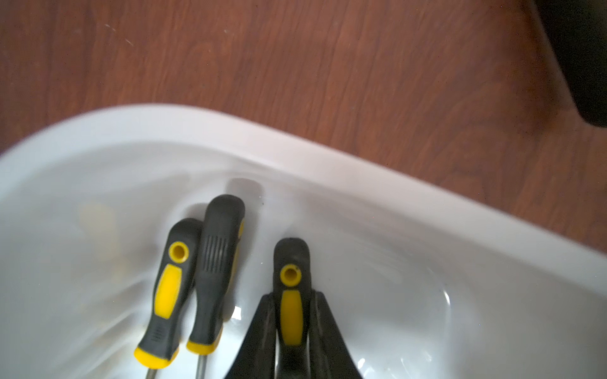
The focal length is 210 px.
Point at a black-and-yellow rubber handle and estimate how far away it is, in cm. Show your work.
Location: (156, 349)
Endpoints: (154, 288), (186, 297)
Span in pixels = √((186 − 154)² + (297 − 288)²) = 33 px
Actual span ≈ 1.3 cm
Distance = focal length × actual span / span in pixels = 210 × 1.3 / 33 = 8.3 cm
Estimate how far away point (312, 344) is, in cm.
7.1
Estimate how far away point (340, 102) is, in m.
0.096
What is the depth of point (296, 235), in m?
0.099
